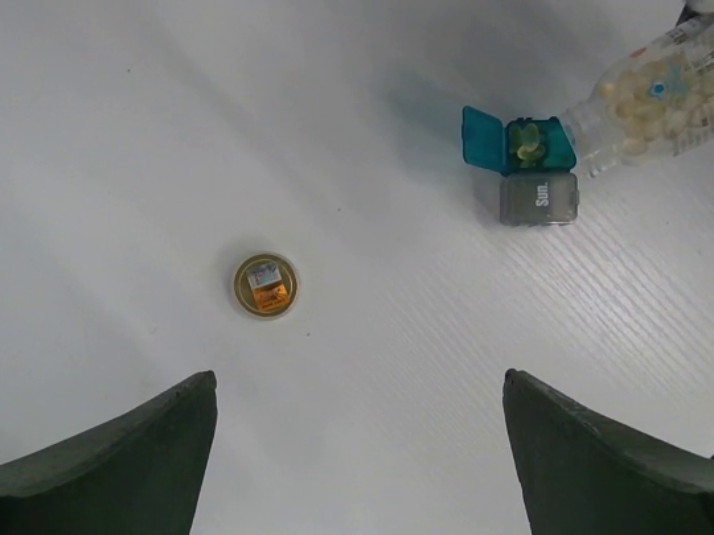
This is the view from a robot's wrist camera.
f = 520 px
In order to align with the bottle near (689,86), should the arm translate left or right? Right
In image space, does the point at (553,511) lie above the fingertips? No
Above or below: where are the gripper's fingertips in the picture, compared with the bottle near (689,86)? Below
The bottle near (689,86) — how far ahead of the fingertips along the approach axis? 13 centimetres
